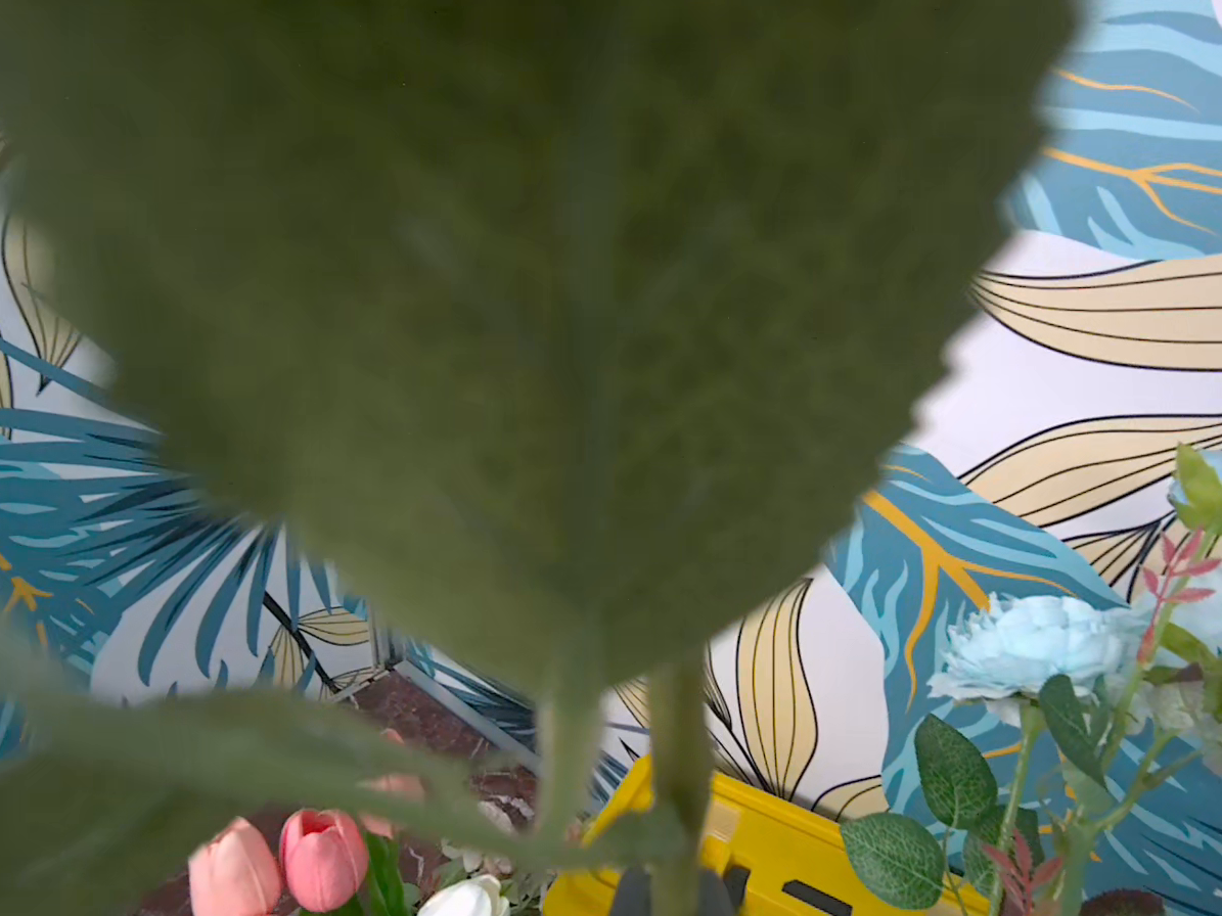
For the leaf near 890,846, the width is 3.5 cm.
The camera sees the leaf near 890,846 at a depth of 27.5 cm.
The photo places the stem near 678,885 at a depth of 7.9 cm.
